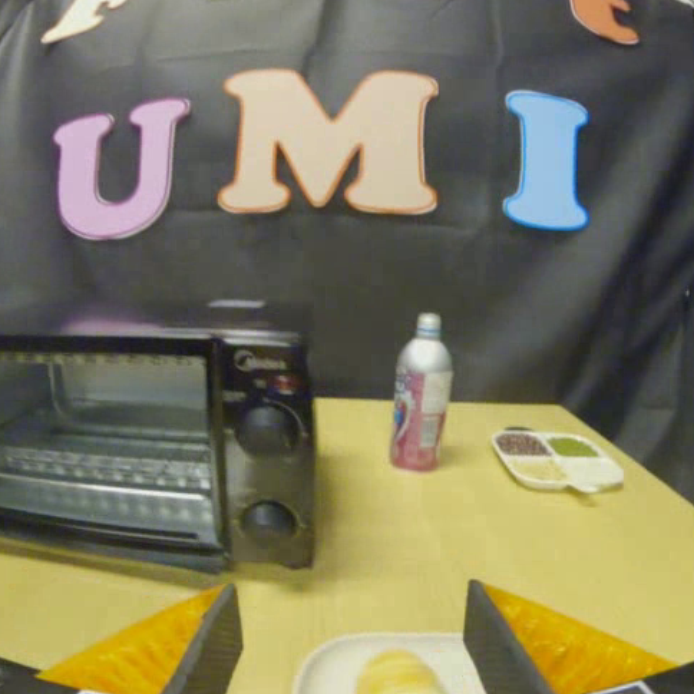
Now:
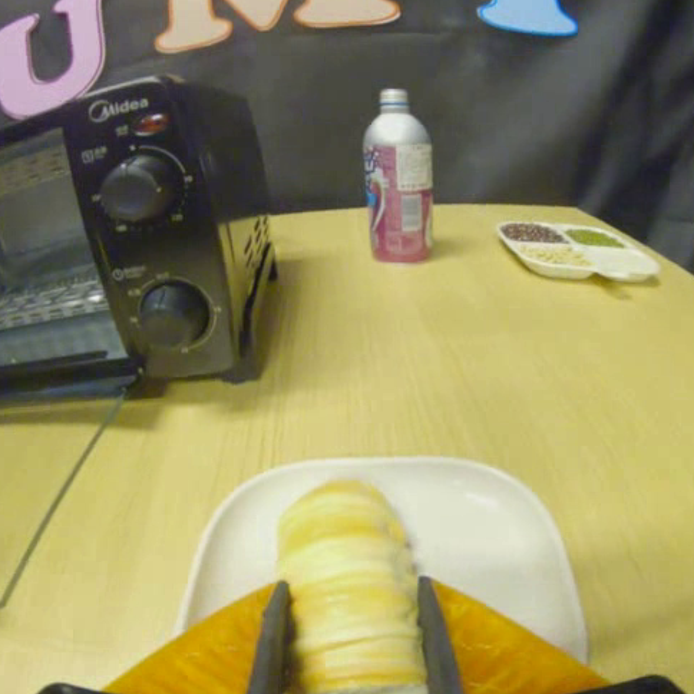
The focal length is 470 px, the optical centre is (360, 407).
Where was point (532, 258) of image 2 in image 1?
[520, 472]
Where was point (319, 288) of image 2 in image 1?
[351, 488]
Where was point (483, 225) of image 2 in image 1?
[482, 432]
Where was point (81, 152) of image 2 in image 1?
[223, 390]
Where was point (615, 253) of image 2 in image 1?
[589, 463]
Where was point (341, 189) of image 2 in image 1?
[364, 378]
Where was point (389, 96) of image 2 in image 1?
[424, 322]
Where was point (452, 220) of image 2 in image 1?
[456, 423]
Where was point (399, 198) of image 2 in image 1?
[421, 419]
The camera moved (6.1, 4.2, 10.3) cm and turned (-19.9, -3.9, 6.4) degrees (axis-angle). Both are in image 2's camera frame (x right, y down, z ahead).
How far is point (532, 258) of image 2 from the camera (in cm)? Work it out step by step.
Same point in image 1: (520, 472)
Lens distortion: too large to triangulate
Estimated depth ≈ 40.7 cm
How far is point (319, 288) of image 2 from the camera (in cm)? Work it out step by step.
Same point in image 1: (351, 488)
Lens distortion: too large to triangulate
Estimated depth ≈ 40.5 cm
